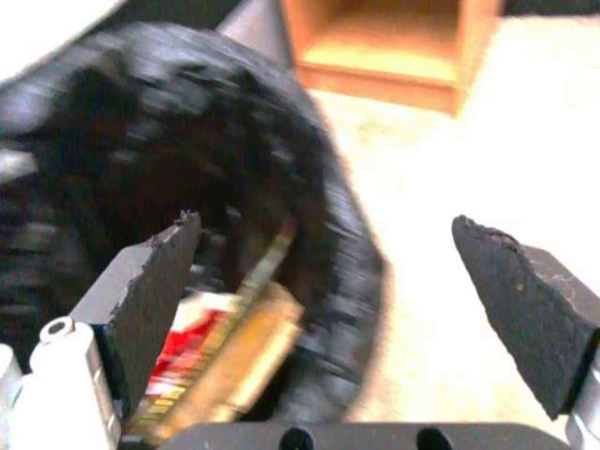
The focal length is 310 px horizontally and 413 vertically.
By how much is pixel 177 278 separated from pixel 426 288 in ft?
1.366

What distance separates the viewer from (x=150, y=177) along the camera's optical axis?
0.274m

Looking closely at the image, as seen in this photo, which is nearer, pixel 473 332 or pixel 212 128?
pixel 212 128

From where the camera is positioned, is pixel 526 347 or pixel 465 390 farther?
pixel 465 390

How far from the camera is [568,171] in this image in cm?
47.8

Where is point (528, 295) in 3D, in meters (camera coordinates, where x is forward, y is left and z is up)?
(0.084, -0.063, -0.014)

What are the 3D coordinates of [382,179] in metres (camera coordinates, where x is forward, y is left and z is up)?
(0.573, -0.154, 0.065)

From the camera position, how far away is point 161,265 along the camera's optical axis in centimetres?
9.1

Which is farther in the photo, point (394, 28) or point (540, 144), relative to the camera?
point (394, 28)

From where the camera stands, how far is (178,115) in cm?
24.6

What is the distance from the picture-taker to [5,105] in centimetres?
19.7

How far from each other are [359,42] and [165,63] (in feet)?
1.947

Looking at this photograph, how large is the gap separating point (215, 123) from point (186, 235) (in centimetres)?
16.1

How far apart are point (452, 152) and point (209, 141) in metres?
0.469

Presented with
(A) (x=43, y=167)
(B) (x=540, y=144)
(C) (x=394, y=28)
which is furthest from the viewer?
(C) (x=394, y=28)

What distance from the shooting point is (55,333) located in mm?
66

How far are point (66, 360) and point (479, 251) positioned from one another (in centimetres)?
11.8

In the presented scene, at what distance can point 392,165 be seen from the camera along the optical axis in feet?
1.918

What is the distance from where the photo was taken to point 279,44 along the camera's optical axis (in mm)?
787

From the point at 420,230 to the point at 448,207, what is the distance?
0.058m

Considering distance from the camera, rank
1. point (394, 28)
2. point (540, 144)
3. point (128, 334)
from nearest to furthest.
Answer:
1. point (128, 334)
2. point (540, 144)
3. point (394, 28)

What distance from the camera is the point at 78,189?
0.241m

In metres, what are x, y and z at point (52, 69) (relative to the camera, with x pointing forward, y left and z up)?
(0.202, 0.167, 0.079)
